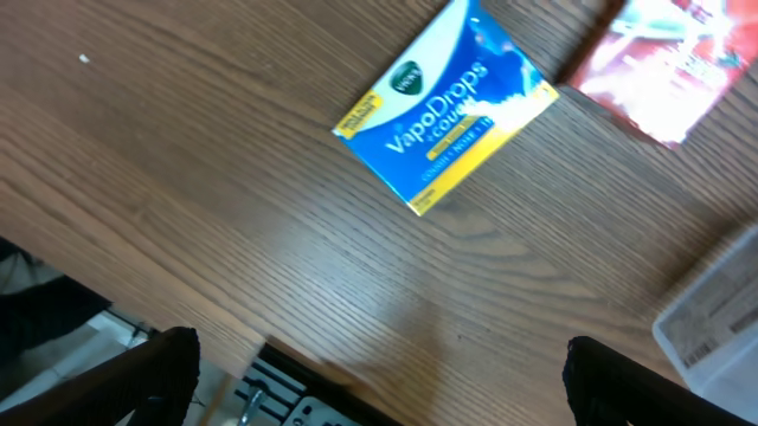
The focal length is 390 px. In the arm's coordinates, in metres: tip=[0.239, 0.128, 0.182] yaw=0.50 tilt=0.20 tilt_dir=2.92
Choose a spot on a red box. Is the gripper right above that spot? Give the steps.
Red box: at (675, 52)
Spot straight below the gripper: (418, 186)
Offset right in the picture: about 0.133 m
Offset up in the picture: about 0.081 m
Picture right, in the arm's axes = (cos(yaw), sin(yaw)) = (cos(0.50), sin(0.50)) = (0.878, 0.479)
Picture up, in the arm's axes = (-sin(yaw), cos(yaw)) = (-0.479, 0.878)
Move = offset right * picture right + offset up * picture up = 0.133 * (0.878, 0.479) + 0.081 * (-0.479, 0.878) = (0.078, 0.135) m
Goal = tip + move = (0.239, 0.128) + (0.078, 0.135) = (0.317, 0.263) m
Length of the move = sqrt(0.078^2 + 0.135^2) = 0.156 m
Lined up (within 0.02 m)? 0.156 >= 0.02, so no
